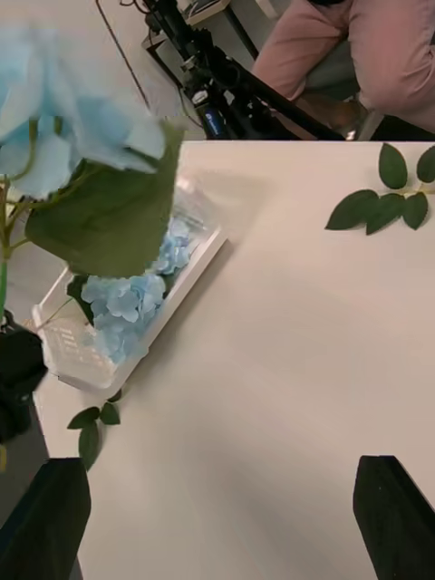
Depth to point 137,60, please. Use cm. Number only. 212.3
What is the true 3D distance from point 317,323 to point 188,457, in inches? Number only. 9.3
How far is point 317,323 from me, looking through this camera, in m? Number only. 0.421
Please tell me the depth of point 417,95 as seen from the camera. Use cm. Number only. 93.5
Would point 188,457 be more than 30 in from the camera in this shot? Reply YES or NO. NO
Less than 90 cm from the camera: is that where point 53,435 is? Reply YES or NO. YES
